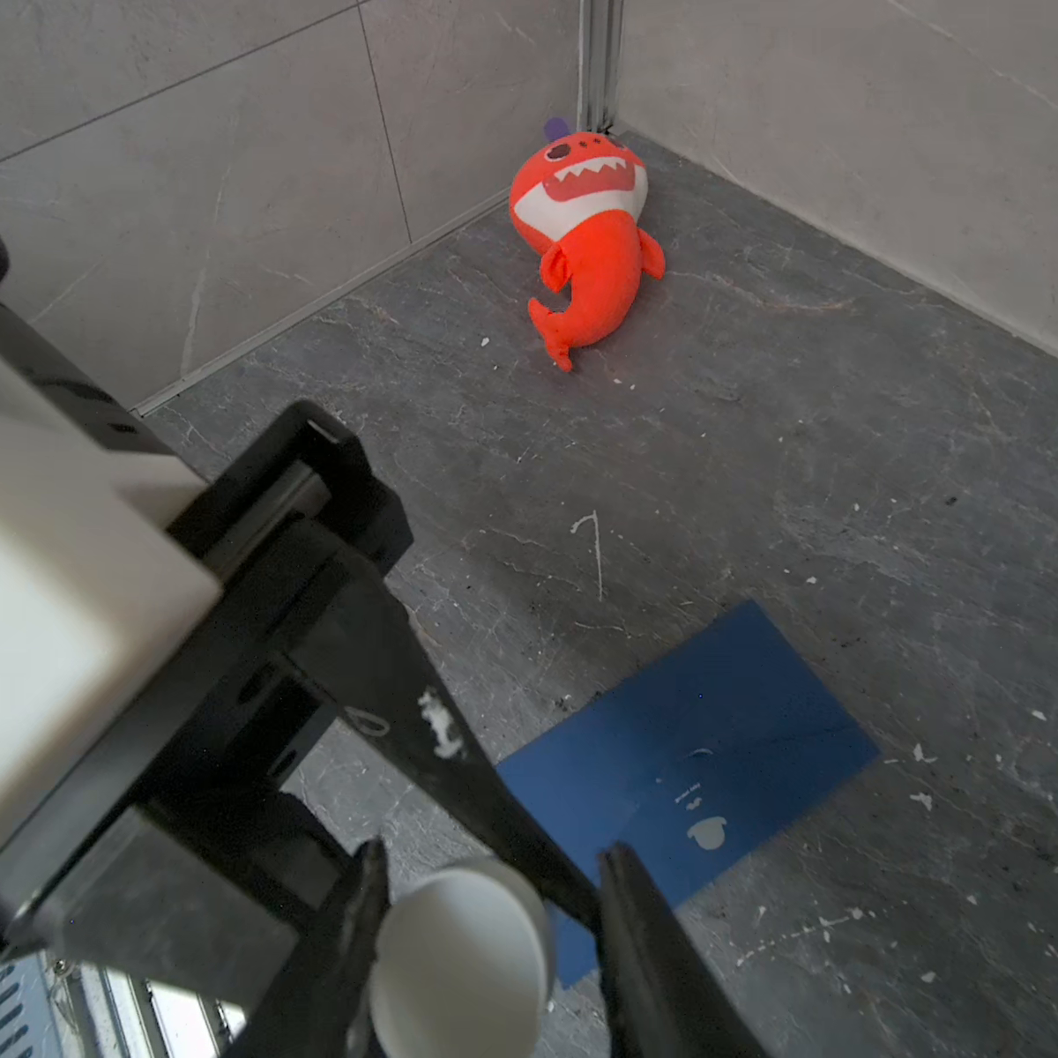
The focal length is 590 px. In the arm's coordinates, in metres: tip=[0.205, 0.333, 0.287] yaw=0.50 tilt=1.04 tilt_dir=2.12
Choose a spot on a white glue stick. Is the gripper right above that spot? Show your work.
White glue stick: pixel (458, 953)
Where the gripper would land: (490, 868)
Offset right in the picture ≈ -0.004 m
Offset up in the picture ≈ -0.011 m
Picture right, in the arm's axes = (cos(yaw), sin(yaw)) = (cos(0.50), sin(0.50)) = (0.878, 0.479)
Picture up, in the arm's axes = (-sin(yaw), cos(yaw)) = (-0.479, 0.878)
Move = offset right · picture right + offset up · picture up = -0.004 · (0.878, 0.479) + (-0.011) · (-0.479, 0.878) = (0.002, -0.012) m
Target = tip + move = (0.205, 0.333) + (0.002, -0.012) = (0.207, 0.321) m
Length of the move = √(0.002² + (-0.012)²) = 0.012 m
Lined up (within 0.02 m)? 0.012 < 0.02, so yes
